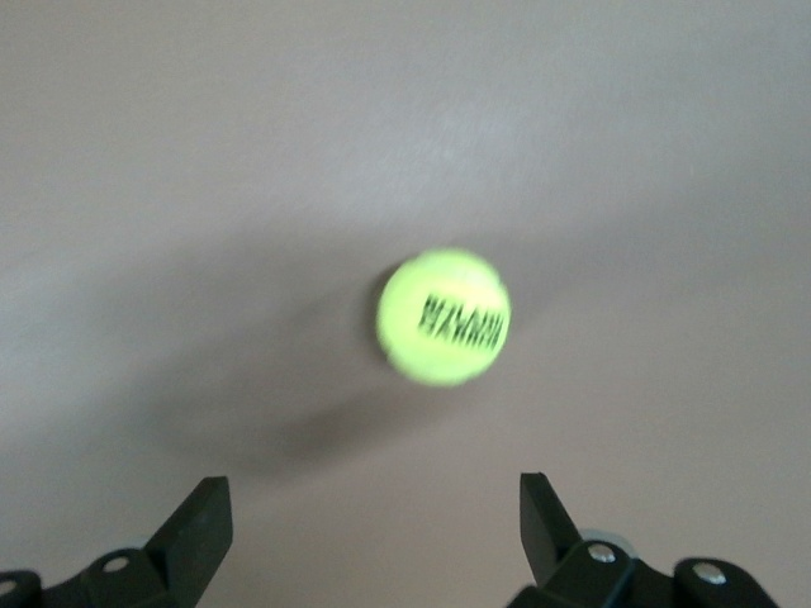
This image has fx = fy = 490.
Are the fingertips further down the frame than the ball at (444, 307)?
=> yes
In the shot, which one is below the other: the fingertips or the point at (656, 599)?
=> the point at (656, 599)
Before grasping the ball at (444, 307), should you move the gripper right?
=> yes
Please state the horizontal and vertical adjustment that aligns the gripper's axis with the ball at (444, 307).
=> right 2.9 cm, up 5.0 cm
